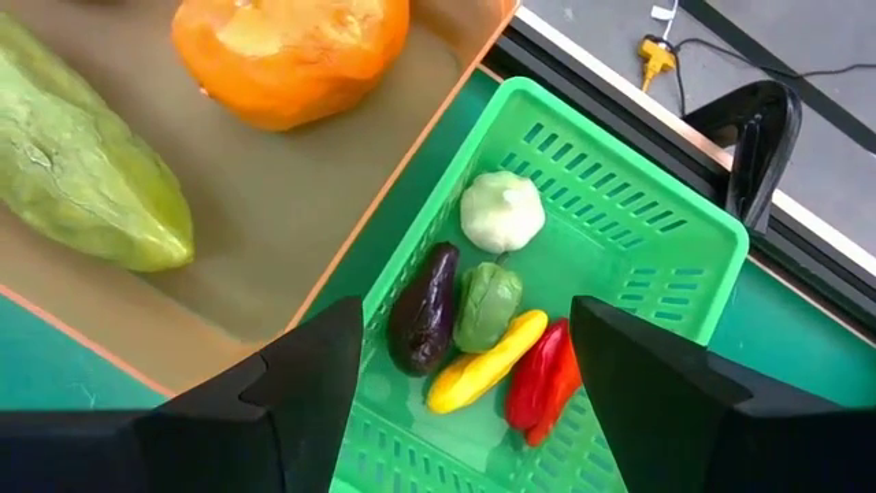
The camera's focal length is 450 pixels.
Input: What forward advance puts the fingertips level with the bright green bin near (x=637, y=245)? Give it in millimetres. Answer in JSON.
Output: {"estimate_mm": 96}
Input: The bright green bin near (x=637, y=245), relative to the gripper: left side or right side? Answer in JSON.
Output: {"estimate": "right"}
